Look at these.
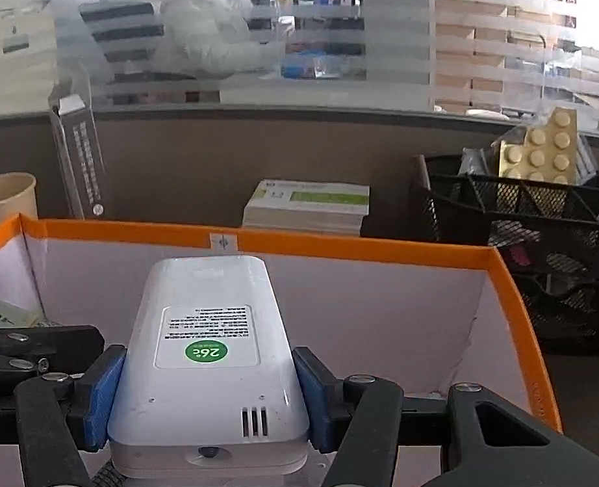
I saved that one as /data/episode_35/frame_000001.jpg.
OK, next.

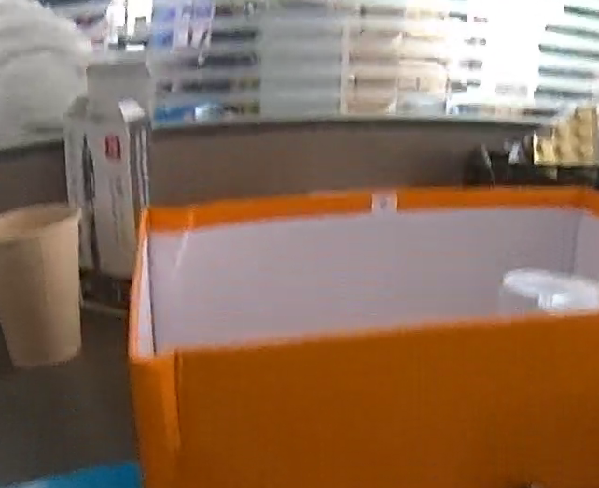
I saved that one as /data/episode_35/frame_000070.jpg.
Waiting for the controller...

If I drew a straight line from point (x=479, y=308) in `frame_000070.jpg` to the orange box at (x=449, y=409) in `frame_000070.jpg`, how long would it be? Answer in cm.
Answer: That's roughly 22.6 cm.
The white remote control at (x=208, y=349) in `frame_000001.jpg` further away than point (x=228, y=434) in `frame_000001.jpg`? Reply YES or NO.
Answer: YES.
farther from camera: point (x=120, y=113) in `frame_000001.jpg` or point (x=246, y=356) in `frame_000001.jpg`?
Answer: point (x=120, y=113) in `frame_000001.jpg`
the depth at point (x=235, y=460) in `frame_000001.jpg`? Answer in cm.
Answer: That's 10.3 cm.
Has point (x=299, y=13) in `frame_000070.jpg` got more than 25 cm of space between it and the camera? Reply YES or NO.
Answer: YES.
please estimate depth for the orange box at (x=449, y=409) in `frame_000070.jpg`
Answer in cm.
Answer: 23.6 cm or so.
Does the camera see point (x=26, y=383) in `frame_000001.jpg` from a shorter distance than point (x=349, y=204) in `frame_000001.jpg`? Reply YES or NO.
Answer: YES.
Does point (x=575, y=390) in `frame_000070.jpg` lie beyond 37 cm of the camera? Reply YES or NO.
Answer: NO.
